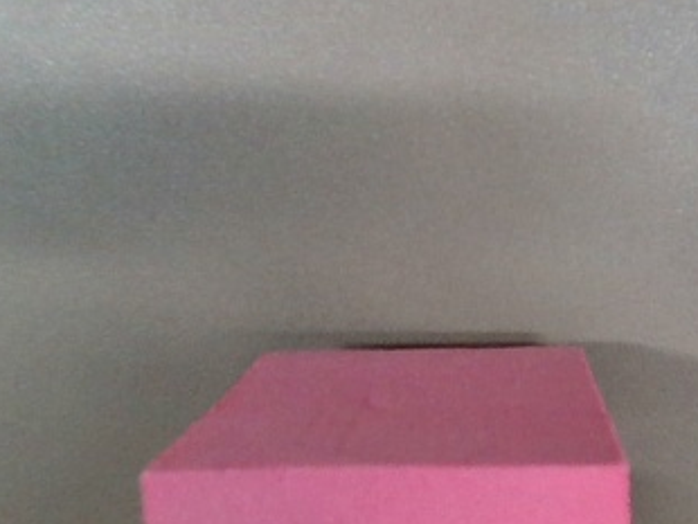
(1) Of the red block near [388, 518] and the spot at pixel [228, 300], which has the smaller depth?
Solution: red block near [388, 518]
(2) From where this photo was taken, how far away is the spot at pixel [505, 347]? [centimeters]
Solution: 17.6
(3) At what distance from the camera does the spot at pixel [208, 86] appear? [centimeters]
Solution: 18.0
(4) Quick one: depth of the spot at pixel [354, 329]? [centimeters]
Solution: 18.2
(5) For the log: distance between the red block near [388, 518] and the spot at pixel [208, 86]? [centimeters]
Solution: 10.4
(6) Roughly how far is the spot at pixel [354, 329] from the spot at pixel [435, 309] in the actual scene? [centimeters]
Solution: 1.8
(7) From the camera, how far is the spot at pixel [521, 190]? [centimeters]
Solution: 16.9
